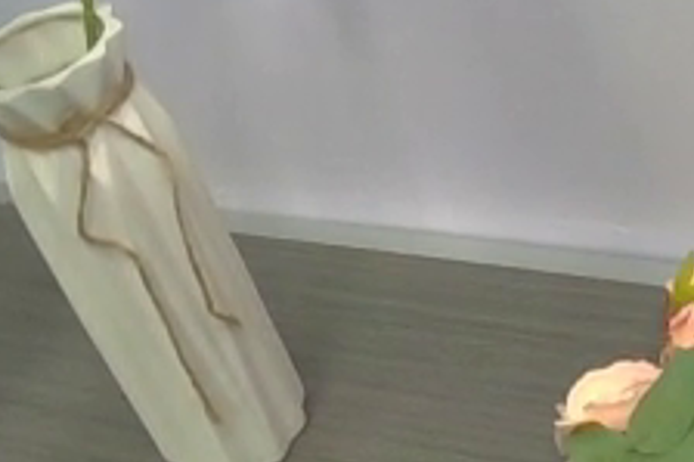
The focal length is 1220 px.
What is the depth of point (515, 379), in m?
0.635
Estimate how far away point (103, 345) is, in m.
0.568
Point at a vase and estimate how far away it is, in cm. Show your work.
Pixel: (113, 203)
Endpoints: (61, 284), (214, 208)
Apparent span = sqrt((214 - 61)^2 + (284 - 208)^2) = 171 px
Physical span ≈ 7.4 cm
Depth = focal length * physical span / apparent span = 1220 * 7.4 / 171 = 52.8 cm
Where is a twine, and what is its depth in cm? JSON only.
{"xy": [75, 134], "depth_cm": 48.6}
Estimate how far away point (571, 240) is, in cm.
70.7
